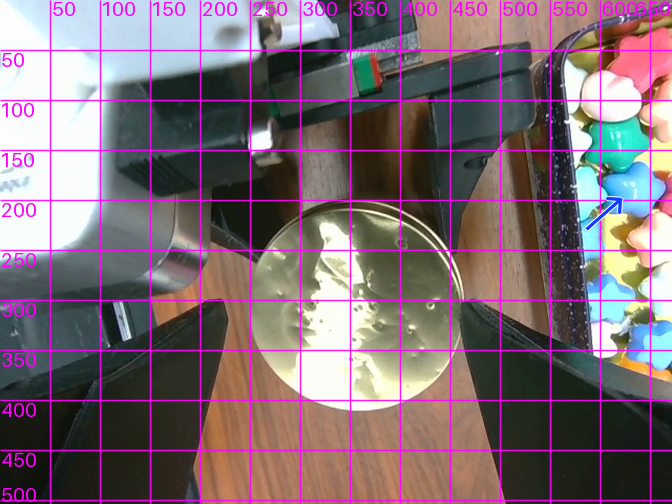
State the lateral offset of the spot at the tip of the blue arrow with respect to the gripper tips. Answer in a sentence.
The lateral move that lines the hand up with the spot at the tip of the blue arrow is 12.1 cm to the right.
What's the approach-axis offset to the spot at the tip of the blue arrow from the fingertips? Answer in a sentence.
Along where the gripper points, the separation between its tips and the spot at the tip of the blue arrow is 5.1 cm.
